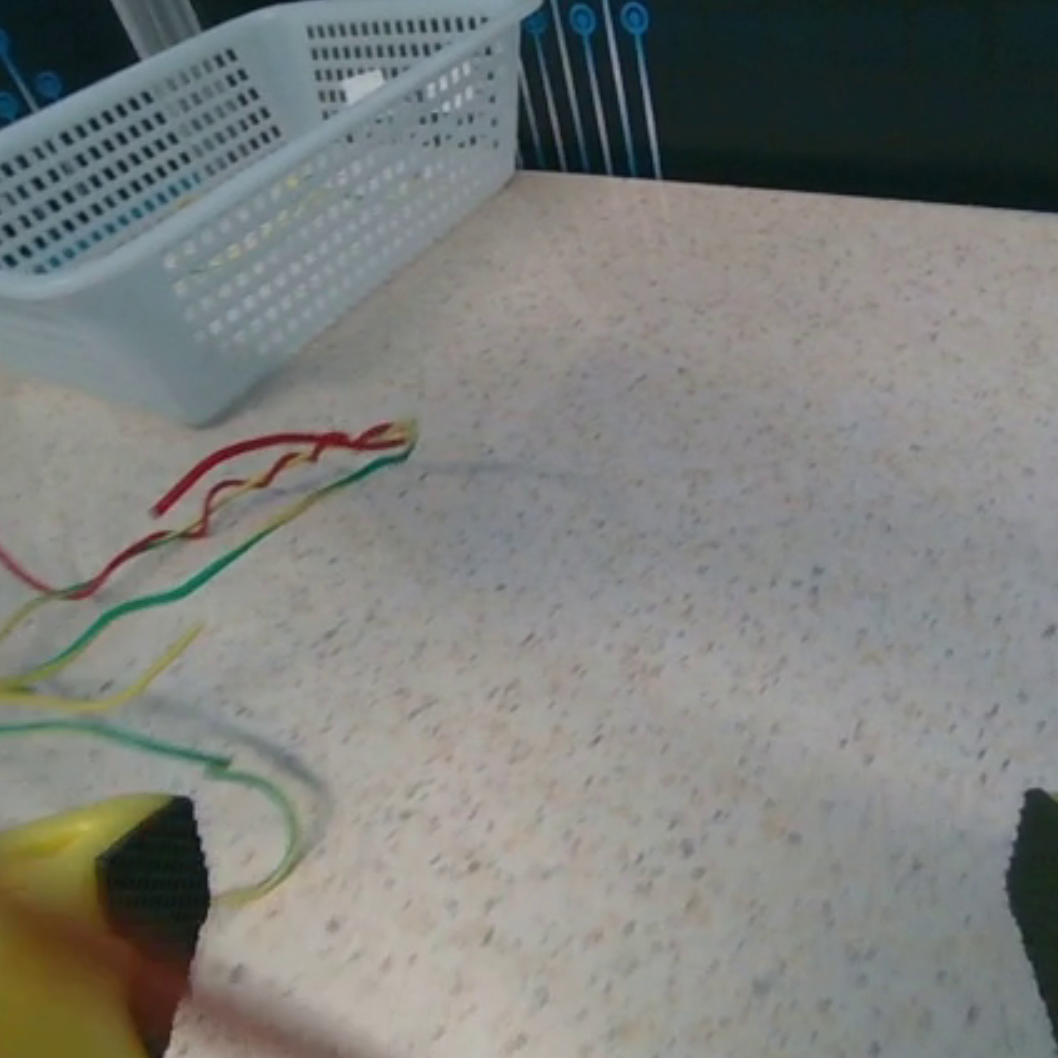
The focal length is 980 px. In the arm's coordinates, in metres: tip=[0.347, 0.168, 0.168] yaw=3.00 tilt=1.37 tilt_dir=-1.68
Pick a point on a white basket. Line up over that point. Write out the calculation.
White basket: at (151, 238)
Spot straight below the gripper: below the image
Offset right in the image ~ -0.189 m
Offset up in the image ~ 0.312 m
Image right, in the arm's axes = (cos(yaw), sin(yaw)) = (cos(3.00), sin(3.00)) = (-0.990, 0.141)
Image up, in the arm's axes = (-sin(yaw), cos(yaw)) = (-0.141, -0.990)
Move = offset right * image right + offset up * image up = -0.189 * (-0.990, 0.141) + 0.312 * (-0.141, -0.990) = (0.143, -0.336) m
New position = tip + move = (0.347, 0.168) + (0.143, -0.336) = (0.490, -0.168) m
Distance to move = sqrt(0.143**2 + (-0.336)**2) = 0.365 m
Lined up to begin with (within 0.02 m)? 0.365 >= 0.02, so no
